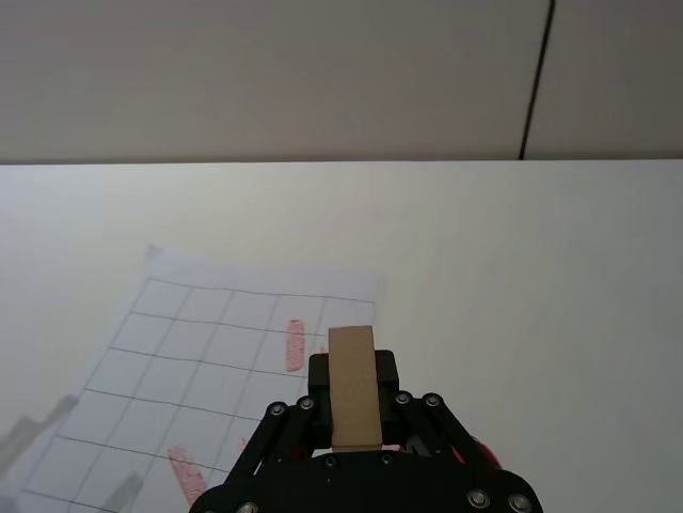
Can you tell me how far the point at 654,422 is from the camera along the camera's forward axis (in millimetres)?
248

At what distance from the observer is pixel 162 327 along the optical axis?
1.077ft

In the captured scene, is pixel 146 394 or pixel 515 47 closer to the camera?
pixel 146 394

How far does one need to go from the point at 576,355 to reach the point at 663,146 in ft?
0.784

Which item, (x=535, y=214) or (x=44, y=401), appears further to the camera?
(x=535, y=214)

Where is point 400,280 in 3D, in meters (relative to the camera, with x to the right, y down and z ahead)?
(0.049, 0.019, 0.335)

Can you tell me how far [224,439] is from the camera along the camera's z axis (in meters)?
0.265

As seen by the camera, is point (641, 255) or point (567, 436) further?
point (641, 255)

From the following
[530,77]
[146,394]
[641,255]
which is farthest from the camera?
[530,77]

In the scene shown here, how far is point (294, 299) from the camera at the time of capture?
0.334 m

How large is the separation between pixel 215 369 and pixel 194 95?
0.903ft

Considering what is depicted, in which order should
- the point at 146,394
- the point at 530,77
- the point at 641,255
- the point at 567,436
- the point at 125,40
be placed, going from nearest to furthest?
the point at 567,436, the point at 146,394, the point at 641,255, the point at 530,77, the point at 125,40

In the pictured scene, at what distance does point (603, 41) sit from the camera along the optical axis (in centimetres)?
32.5

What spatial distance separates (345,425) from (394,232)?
23.6 centimetres

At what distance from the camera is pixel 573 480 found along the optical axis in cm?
23.2

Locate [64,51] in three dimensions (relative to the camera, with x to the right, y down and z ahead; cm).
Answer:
(-26.6, -19.9, 40.4)

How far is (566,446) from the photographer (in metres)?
0.244

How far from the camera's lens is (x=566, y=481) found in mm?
232

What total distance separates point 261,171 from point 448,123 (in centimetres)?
19.4

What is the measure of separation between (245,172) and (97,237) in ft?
0.519

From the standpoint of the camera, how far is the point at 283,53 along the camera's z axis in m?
0.373

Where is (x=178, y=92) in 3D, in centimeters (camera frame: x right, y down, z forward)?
(-16.1, -16.5, 41.9)

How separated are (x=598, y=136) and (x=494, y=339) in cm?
23.1
